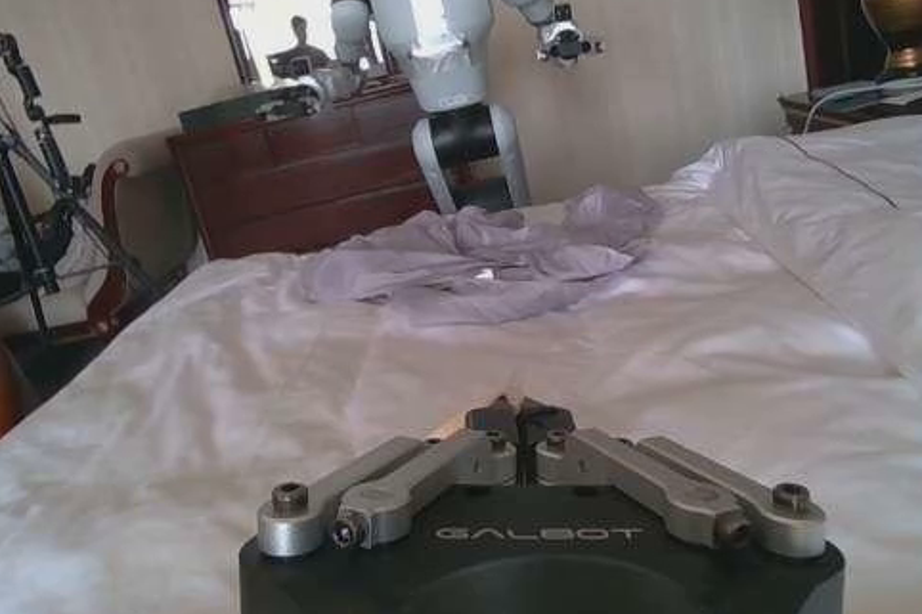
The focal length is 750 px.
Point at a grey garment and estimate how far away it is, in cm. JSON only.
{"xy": [467, 266], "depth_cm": 114.0}
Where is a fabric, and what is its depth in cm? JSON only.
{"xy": [67, 572], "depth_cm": 62.0}
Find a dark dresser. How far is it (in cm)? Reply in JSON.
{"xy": [326, 176], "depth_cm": 308.0}
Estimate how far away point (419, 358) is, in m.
0.93
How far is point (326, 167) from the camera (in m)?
3.07
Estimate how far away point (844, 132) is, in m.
1.34
